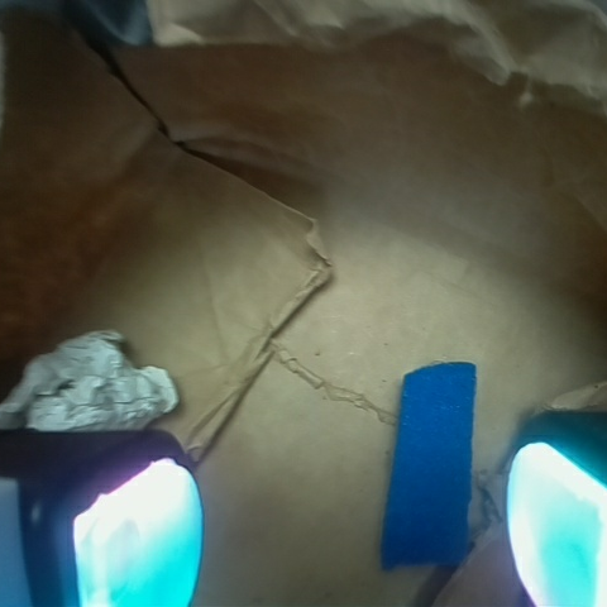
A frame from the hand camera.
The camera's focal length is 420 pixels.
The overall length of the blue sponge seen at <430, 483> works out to 2.7 in.
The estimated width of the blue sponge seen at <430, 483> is 1.1 in.
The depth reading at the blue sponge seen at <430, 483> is 5.6 in.
